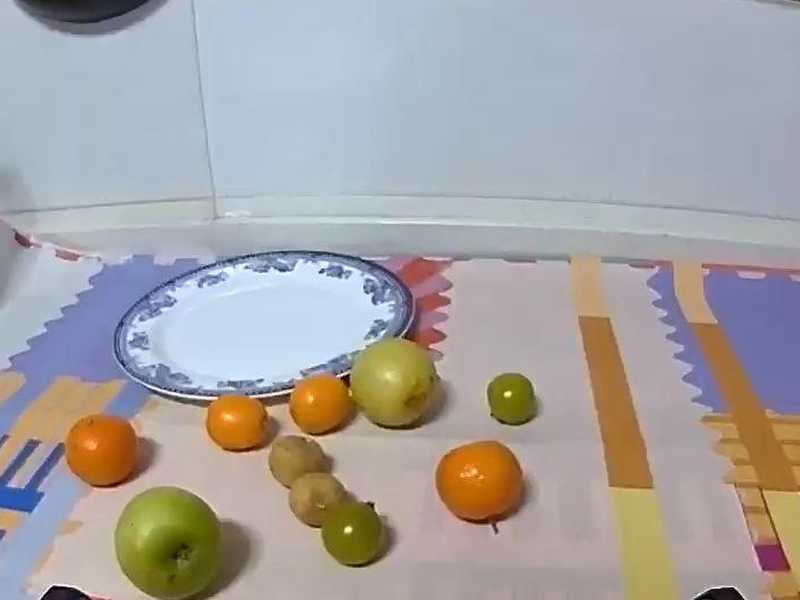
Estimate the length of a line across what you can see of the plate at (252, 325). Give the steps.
True size: about 21.7 cm
Opposite edges: (115, 355), (410, 296)
Apparent size = sqrt((410 - 115)^2 + (355 - 296)^2) = 301 px
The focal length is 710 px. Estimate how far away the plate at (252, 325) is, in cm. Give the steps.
Depth = focal length * true size / apparent size = 710 * 21.7 / 301 = 51.2 cm
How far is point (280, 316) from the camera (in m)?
0.527
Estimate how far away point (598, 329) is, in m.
0.495
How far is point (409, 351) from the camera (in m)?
0.393
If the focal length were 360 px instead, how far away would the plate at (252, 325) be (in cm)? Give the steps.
Depth = focal length * true size / apparent size = 360 * 21.7 / 301 = 26.0 cm
